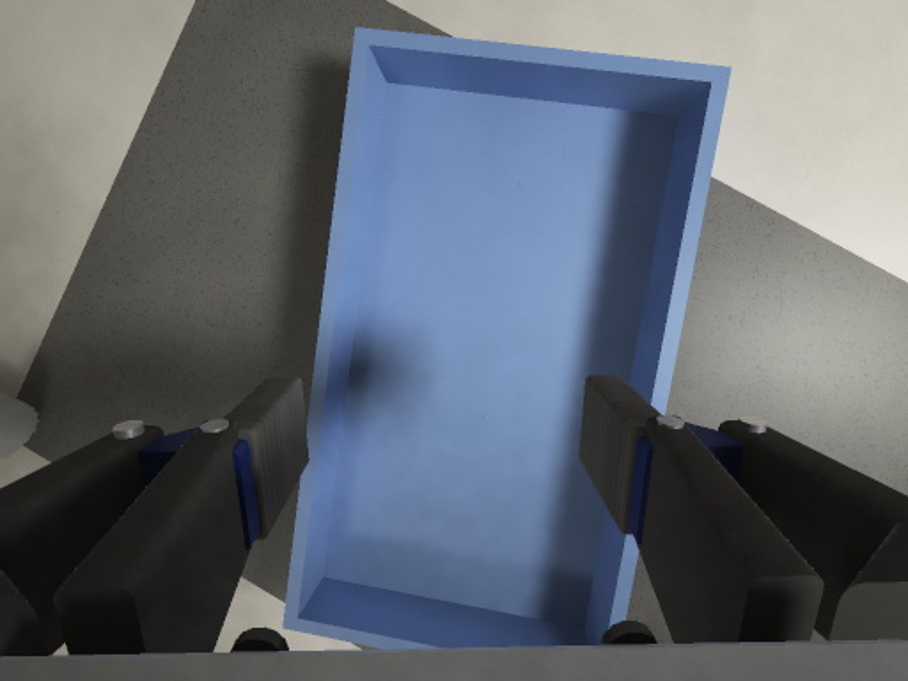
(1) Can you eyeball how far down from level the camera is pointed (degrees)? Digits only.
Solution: 83
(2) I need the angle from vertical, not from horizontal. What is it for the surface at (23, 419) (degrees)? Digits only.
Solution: 0
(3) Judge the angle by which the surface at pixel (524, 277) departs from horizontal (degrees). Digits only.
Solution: 0
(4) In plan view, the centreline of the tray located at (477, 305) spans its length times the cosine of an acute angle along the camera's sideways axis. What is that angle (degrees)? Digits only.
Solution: 82
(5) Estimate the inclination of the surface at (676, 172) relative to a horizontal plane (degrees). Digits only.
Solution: 89
